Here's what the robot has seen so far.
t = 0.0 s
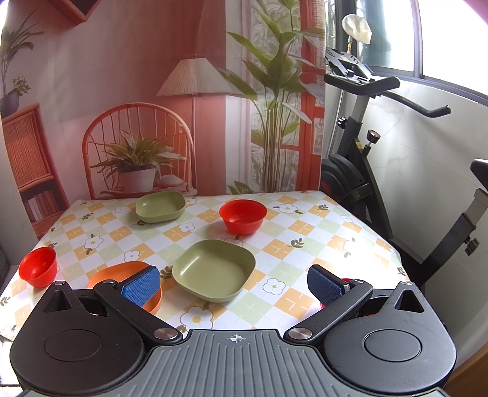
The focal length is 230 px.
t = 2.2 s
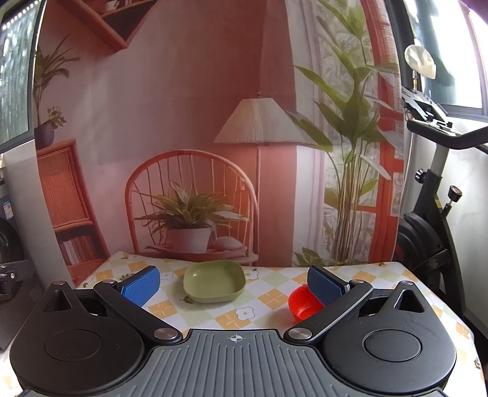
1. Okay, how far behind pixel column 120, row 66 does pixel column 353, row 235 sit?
7.7in
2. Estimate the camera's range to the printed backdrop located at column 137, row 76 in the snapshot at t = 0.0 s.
22.8in
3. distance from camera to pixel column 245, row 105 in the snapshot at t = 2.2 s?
21.8in
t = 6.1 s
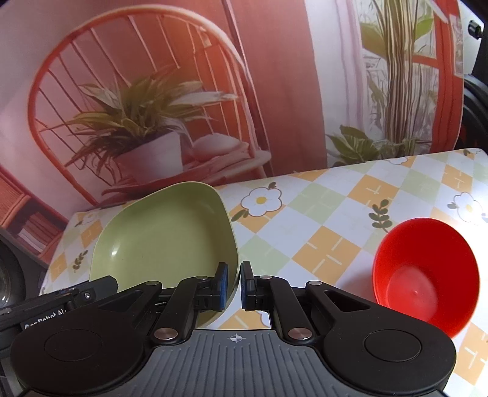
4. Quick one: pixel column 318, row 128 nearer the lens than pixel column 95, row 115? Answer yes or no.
No
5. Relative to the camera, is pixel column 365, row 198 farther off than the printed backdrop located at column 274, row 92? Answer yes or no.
No
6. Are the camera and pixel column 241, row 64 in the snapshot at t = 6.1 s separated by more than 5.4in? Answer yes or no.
Yes
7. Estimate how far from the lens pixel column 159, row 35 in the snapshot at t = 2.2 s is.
18.3in
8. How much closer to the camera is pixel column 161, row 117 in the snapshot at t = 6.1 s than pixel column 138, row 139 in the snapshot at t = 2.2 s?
9.1in
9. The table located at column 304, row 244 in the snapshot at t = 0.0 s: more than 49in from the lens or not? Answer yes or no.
No
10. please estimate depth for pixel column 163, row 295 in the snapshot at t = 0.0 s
15.8in
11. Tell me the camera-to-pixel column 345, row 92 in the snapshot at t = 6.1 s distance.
12.8in
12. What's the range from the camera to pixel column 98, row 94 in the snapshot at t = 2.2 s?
20.3in
